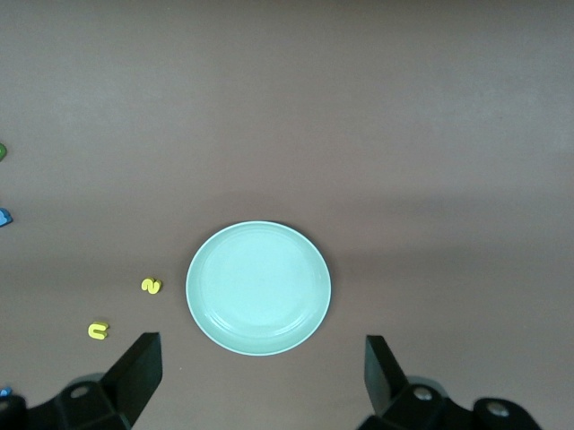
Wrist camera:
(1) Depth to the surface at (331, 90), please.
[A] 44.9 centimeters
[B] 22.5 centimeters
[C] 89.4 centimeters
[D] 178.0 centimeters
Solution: [A]
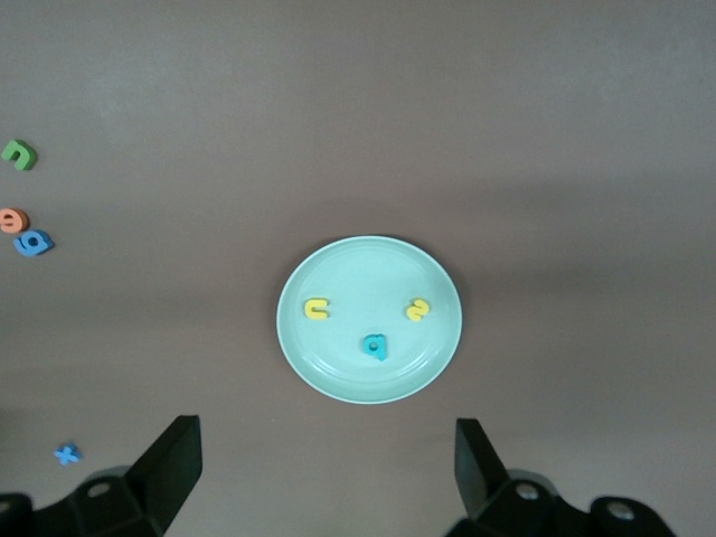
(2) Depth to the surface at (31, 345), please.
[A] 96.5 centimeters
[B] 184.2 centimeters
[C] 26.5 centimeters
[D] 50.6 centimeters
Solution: [D]
